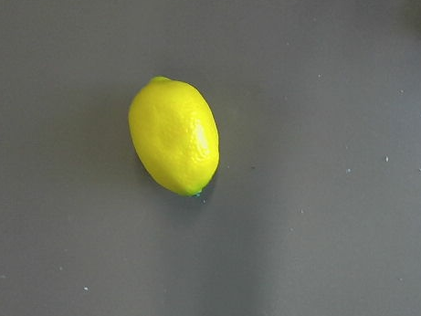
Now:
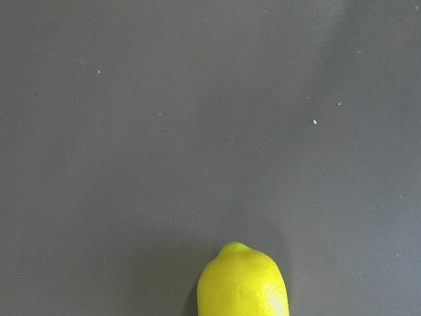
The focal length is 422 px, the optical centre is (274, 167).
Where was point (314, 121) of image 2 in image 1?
out of view
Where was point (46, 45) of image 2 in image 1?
out of view
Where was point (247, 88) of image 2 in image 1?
out of view
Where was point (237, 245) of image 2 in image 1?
[158, 78]
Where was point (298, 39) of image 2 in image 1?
out of view
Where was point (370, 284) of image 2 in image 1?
[297, 107]
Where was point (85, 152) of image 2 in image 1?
[27, 26]
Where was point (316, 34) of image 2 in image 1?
out of view
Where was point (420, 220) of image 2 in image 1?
[336, 39]
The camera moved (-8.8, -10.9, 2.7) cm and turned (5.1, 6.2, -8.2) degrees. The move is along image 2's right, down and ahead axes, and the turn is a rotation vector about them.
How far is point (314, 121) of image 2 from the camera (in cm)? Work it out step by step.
Match in image 1: out of view, so can't triangulate
Depth by eye ≈ 32.5 cm
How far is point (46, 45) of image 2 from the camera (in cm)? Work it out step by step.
Match in image 1: out of view, so can't triangulate
Depth by eye ≈ 31.8 cm
